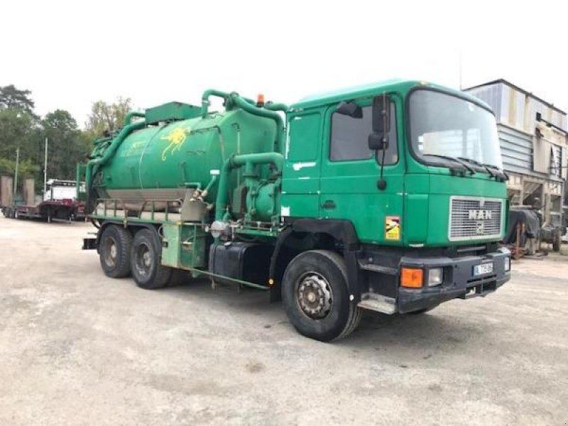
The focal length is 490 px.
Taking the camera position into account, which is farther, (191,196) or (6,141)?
(6,141)

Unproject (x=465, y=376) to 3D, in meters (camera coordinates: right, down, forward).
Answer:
(1.68, 1.51, 4.50)

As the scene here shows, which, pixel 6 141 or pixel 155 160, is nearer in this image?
pixel 155 160

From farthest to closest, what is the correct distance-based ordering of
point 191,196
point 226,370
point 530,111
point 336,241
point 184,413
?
point 530,111, point 191,196, point 336,241, point 226,370, point 184,413

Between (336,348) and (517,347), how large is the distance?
6.72 feet

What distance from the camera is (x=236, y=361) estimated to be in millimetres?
4832

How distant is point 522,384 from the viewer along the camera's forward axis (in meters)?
4.32

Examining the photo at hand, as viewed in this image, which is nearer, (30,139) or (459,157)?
(459,157)

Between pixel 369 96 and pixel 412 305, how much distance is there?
2.17 m

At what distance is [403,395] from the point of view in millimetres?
4059

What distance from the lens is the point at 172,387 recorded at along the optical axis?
164 inches

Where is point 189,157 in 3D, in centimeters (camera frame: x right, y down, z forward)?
(-154, -91, 791)

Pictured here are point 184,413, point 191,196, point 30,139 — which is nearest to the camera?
point 184,413

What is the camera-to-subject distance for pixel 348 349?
206 inches

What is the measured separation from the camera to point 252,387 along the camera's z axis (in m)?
4.18

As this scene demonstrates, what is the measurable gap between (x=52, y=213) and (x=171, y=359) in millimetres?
25279

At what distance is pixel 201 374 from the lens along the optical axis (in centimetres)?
446

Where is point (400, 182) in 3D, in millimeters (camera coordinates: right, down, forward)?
(1146, -296, 4773)

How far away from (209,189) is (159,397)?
13.6 ft

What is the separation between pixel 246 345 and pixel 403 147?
8.82 feet

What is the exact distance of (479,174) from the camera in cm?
520

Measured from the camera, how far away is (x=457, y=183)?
16.0 ft

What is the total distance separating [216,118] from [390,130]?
3699mm
